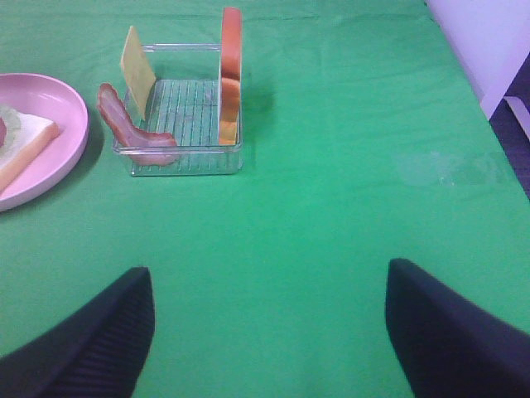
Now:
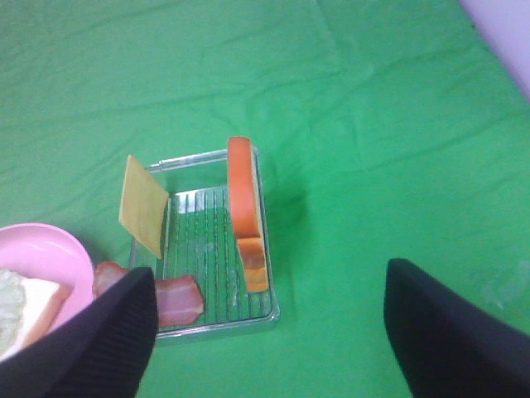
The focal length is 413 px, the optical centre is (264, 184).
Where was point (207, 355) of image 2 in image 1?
[177, 186]
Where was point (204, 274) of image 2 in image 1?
[181, 135]
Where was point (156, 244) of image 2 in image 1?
[142, 108]
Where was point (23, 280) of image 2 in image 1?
[20, 114]
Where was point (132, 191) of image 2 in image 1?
[130, 54]
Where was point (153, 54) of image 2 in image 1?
out of view
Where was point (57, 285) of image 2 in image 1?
[51, 121]
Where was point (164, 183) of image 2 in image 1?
[153, 68]
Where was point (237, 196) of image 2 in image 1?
[225, 41]
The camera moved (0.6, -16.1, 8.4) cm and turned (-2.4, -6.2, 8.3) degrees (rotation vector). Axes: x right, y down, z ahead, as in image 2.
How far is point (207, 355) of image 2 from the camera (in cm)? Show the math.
Same point in image 1: (177, 186)
Lens distortion: small
Corrected for the turn = (177, 186) rotated by (2.4, 6.2, -8.3) degrees = (223, 178)
Parallax in y = 178 − 355 = -177 px
Pixels from centre = 178 − 184 = -6 px
Depth = (focal length × move down − pixels from centre × move ahead) ÷ parallax = (413 × (-16.1) − (-6) × 8.4) ÷ (-177) = (-6649.3 − (-50.4)) ÷ (-177) = -6598.9 ÷ (-177) = 37.3 cm
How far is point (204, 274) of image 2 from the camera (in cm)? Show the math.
Same point in image 1: (181, 135)
Lens distortion: small
Corrected for the turn = (181, 135) rotated by (2.4, 6.2, -8.3) degrees = (219, 128)
Parallax in y = 128 − 274 = -146 px
Pixels from centre = 128 − 184 = -56 px
Depth = (focal length × move down − pixels from centre × move ahead) ÷ parallax = (413 × (-16.1) − (-56) × 8.4) ÷ (-146) = (-6649.3 − (-470.4)) ÷ (-146) = -6178.9 ÷ (-146) = 42.3 cm
